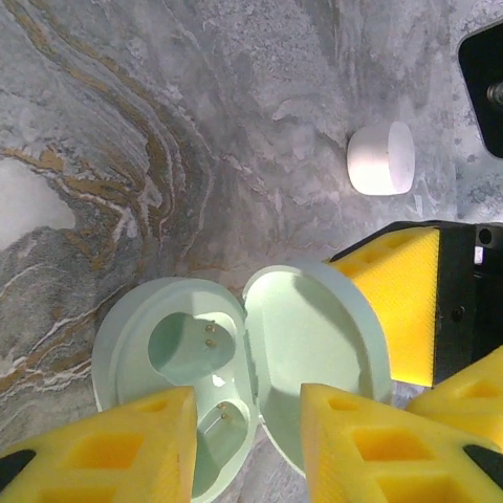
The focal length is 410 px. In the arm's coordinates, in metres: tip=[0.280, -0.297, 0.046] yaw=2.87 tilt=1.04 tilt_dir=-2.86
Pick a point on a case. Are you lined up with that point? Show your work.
Case: at (166, 351)
Where the gripper would land if it went straight down: (244, 406)
Gap right in the image ≈ -0.005 m
Gap up in the image ≈ 0.011 m
Image right, in the arm's axes = (cos(yaw), sin(yaw)) = (cos(2.87), sin(2.87)) = (-0.963, 0.268)
Image up, in the arm's axes = (-sin(yaw), cos(yaw)) = (-0.268, -0.963)
Move = gap right · image right + gap up · image up = -0.005 · (-0.963, 0.268) + 0.011 · (-0.268, -0.963) = (0.002, -0.012) m
New position = tip + move = (0.280, -0.297) + (0.002, -0.012) = (0.282, -0.309) m
Distance to move = √(0.002² + (-0.012)²) = 0.012 m
Lined up (within 0.02 m)? 0.012 < 0.02, so yes
